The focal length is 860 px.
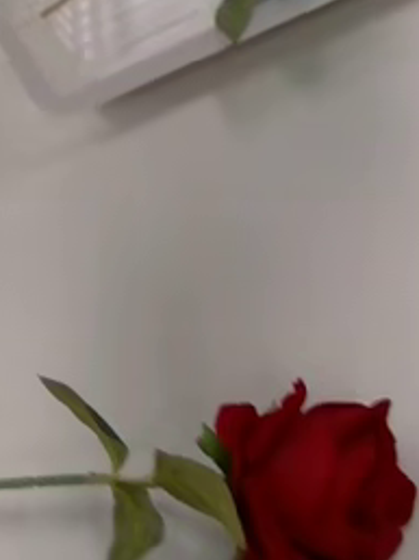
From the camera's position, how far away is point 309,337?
446 millimetres

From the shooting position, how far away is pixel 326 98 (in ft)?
1.786

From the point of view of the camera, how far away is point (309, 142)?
20.75 inches

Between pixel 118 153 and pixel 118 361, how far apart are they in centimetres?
17.4

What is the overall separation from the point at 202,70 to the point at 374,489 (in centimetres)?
36.2

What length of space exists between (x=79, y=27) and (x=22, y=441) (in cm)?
36.5

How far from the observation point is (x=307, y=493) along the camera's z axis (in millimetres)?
334

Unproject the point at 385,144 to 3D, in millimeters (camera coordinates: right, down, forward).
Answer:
(104, -81, 501)

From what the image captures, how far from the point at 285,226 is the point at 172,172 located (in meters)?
0.103

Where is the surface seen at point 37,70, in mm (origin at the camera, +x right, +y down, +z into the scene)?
(-119, -146, 580)

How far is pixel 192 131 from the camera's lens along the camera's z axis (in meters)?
0.579

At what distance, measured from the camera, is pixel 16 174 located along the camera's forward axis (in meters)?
0.633

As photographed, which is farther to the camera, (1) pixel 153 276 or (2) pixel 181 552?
(1) pixel 153 276

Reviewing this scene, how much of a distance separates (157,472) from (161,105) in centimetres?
31.1

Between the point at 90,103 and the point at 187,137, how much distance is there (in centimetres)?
8.1

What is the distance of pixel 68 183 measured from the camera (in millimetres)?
600

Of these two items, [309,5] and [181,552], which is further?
[309,5]

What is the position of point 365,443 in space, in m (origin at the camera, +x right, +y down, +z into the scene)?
(0.061, 0.064, 0.345)

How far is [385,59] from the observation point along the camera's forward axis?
0.542m

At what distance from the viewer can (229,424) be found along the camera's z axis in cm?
35.7
